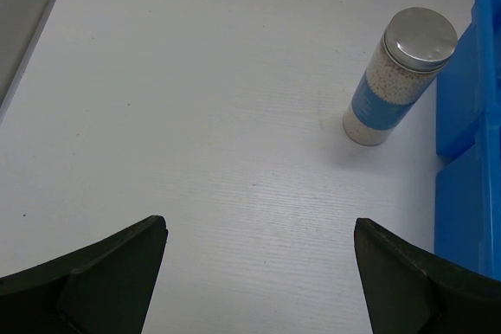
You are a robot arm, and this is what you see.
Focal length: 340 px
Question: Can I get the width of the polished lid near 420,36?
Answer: 55 millimeters

